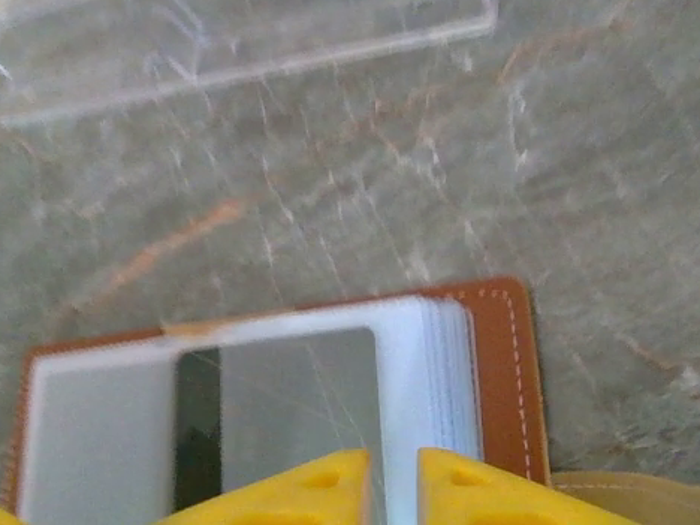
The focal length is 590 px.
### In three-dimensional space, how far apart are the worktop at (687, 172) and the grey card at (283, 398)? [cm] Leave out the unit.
10.2

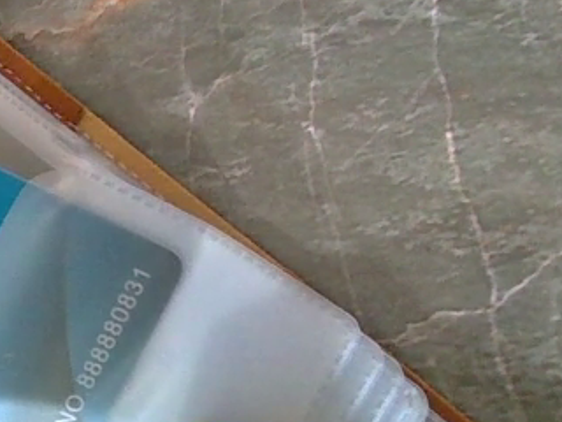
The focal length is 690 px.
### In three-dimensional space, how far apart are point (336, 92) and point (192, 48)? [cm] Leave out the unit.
2.7

